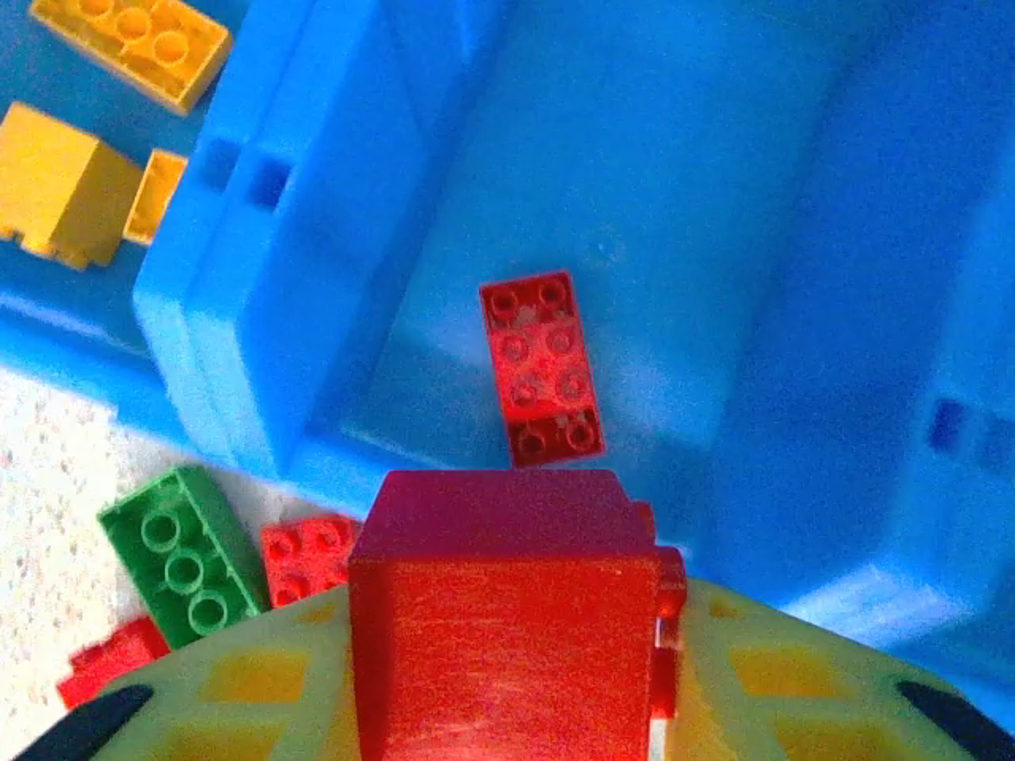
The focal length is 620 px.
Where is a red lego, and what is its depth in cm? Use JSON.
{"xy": [509, 593], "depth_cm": 7.2}
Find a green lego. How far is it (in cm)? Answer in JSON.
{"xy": [192, 562], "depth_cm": 20.9}
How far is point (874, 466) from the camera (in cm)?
12.8
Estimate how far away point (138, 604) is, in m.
0.225
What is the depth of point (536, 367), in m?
0.211
